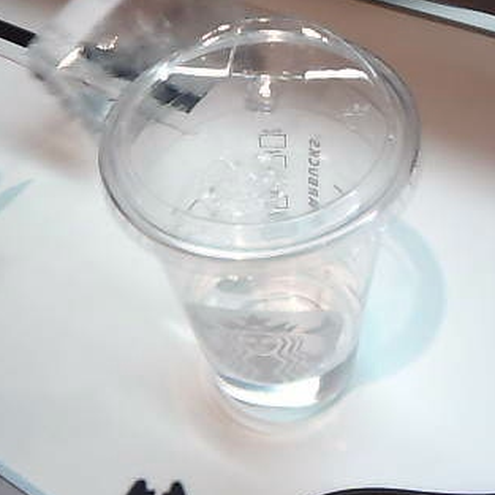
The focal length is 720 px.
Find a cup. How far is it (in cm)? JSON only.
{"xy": [260, 149], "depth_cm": 21.0}
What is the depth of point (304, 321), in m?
0.233
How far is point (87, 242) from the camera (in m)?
0.384
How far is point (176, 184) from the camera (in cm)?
20.7
